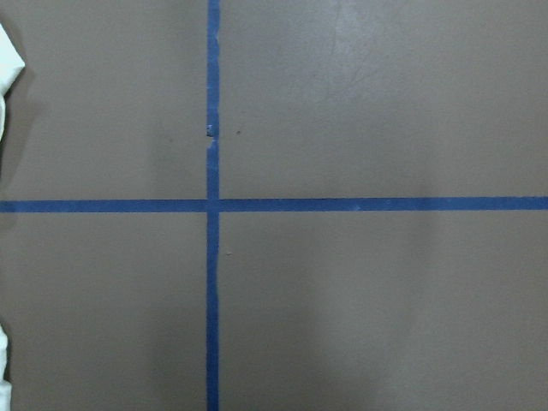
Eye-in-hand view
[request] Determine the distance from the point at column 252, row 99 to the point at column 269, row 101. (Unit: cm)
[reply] 1.4 cm
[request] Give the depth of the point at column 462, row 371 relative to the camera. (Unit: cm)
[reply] 29.4 cm
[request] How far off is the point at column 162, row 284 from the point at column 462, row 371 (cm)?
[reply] 23.7 cm
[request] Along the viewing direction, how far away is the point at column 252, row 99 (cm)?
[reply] 31.2 cm
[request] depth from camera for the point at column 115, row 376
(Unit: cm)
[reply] 31.2 cm
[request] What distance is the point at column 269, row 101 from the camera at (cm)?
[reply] 31.1 cm
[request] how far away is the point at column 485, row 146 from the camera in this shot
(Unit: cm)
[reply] 29.9 cm
